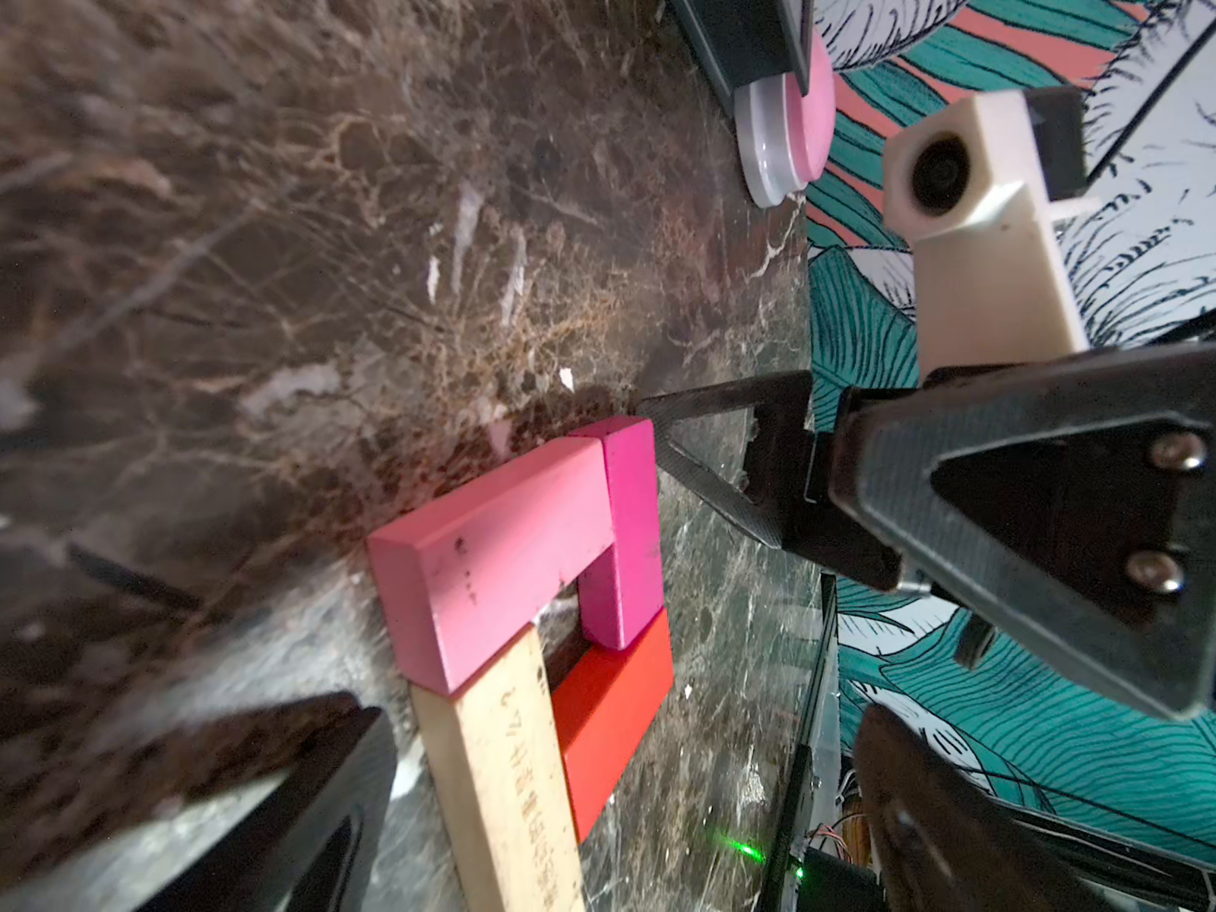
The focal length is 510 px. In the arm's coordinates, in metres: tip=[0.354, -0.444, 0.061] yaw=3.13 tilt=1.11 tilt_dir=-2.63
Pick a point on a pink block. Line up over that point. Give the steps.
Pink block: pixel (481, 555)
Spot straight below the gripper: (510, 697)
Error right in the image ≈ -0.009 m
Error up in the image ≈ 0.031 m
Image right, in the arm's axes = (cos(yaw), sin(yaw)) = (cos(3.13), sin(3.13)) = (-1.000, 0.012)
Image up, in the arm's axes = (-sin(yaw), cos(yaw)) = (-0.012, -1.000)
Move = error right * image right + error up * image up = -0.009 * (-1.000, 0.012) + 0.031 * (-0.012, -1.000) = (0.009, -0.031) m
Target = tip + move = (0.354, -0.444) + (0.009, -0.031) = (0.363, -0.475) m
Distance to move = sqrt(0.009^2 + (-0.031)^2) = 0.032 m
Lined up before moving (within 0.02 m)? 0.032 >= 0.02, so no
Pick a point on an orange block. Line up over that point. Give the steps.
Orange block: pixel (612, 691)
Spot straight below the gripper: (510, 697)
Error right in the image ≈ 0.041 m
Error up in the image ≈ -0.015 m
Image right, in the arm's axes = (cos(yaw), sin(yaw)) = (cos(3.13), sin(3.13)) = (-1.000, 0.012)
Image up, in the arm's axes = (-sin(yaw), cos(yaw)) = (-0.012, -1.000)
Move = error right * image right + error up * image up = 0.041 * (-1.000, 0.012) + (-0.015) * (-0.012, -1.000) = (-0.041, 0.015) m
Target = tip + move = (0.354, -0.444) + (-0.041, 0.015) = (0.313, -0.429) m
Distance to move = sqrt((-0.041)^2 + 0.015^2) = 0.044 m
Lined up before moving (within 0.02 m)? 0.044 >= 0.02, so no
